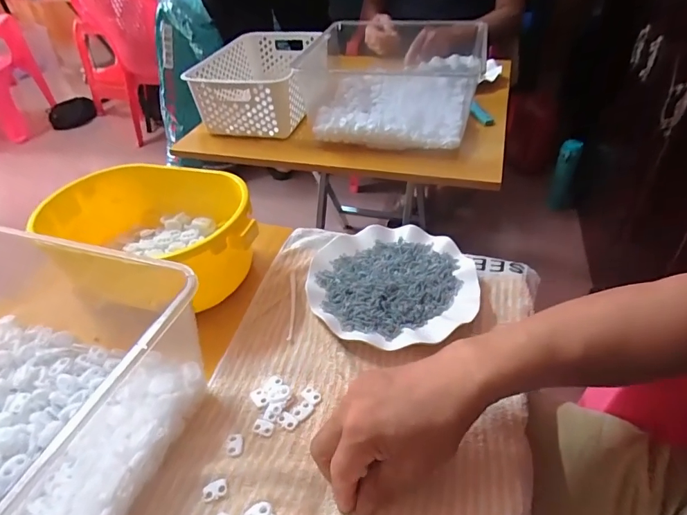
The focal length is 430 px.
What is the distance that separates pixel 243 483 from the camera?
13.45 inches

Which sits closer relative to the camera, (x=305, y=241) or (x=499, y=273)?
(x=499, y=273)

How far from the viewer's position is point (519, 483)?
1.072 ft

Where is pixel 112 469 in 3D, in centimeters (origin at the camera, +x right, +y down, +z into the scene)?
(-16.8, 15.5, 31.4)

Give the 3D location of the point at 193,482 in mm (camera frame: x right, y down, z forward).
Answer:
(-119, 179, 343)

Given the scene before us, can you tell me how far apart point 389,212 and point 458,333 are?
37.16 inches

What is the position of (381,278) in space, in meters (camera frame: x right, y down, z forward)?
(0.043, 0.024, 0.487)

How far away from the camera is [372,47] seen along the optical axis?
107.5cm

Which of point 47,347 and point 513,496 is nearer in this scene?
point 513,496

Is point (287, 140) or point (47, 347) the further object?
point (287, 140)

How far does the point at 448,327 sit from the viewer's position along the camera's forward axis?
0.42 m

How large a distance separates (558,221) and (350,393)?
1.19 m

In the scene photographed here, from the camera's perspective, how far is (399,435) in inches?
11.14

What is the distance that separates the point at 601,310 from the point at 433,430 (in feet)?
0.58

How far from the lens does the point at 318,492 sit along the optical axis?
336 mm

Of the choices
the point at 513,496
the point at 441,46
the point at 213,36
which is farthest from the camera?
the point at 213,36

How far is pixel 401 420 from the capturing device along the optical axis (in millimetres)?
287

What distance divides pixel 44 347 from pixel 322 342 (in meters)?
0.27

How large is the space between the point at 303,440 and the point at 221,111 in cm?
62.9

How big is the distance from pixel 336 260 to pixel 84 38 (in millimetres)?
2424

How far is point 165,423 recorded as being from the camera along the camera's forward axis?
13.41 inches

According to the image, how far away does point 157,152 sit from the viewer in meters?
2.01

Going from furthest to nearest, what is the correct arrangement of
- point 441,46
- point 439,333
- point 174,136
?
point 174,136 → point 441,46 → point 439,333
